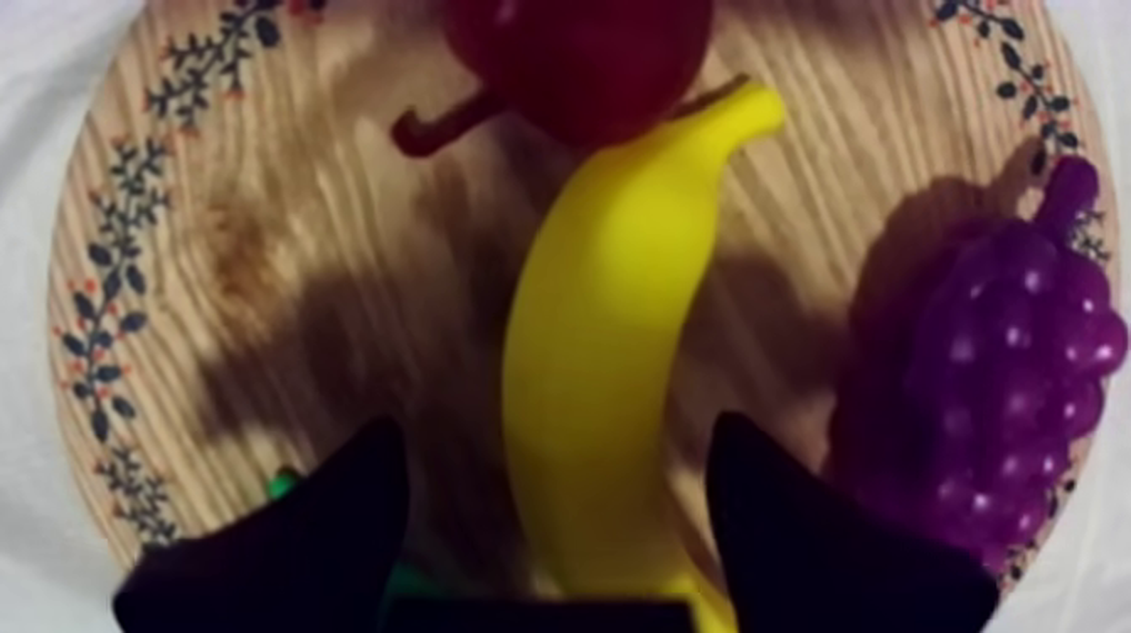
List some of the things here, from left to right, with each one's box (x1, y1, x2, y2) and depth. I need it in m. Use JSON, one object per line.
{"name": "round wooden plate", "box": [49, 0, 1116, 593], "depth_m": 0.130}
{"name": "red toy cherry", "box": [394, 0, 714, 157], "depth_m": 0.101}
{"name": "yellow toy banana", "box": [503, 86, 784, 633], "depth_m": 0.112}
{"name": "purple toy grapes", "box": [833, 157, 1128, 572], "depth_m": 0.112}

